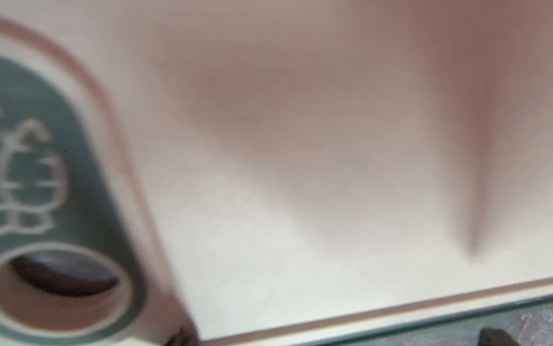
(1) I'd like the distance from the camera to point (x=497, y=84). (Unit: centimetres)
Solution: I'd say 7 centimetres.
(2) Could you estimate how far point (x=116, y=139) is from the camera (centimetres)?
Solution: Maybe 7 centimetres.
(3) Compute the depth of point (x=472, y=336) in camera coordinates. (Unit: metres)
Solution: It's 0.14 metres away.
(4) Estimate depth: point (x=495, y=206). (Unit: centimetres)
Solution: Close to 9 centimetres.
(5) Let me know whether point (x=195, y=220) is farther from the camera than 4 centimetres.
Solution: Yes
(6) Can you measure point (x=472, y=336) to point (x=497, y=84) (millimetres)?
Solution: About 109 millimetres.
